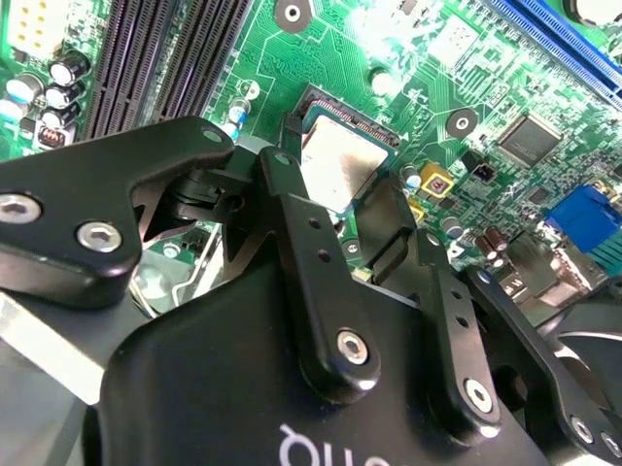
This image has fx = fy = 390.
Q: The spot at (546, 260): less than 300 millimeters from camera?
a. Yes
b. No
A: a
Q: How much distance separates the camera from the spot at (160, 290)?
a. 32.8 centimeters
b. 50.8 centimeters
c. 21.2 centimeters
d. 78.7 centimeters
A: c
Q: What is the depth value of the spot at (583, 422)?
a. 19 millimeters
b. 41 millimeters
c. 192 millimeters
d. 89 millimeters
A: d
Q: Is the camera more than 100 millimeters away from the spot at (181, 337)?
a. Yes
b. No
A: b
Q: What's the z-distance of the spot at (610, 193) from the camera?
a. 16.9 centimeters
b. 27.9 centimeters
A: a
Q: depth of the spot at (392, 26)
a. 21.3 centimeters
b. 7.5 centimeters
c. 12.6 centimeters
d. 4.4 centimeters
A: c
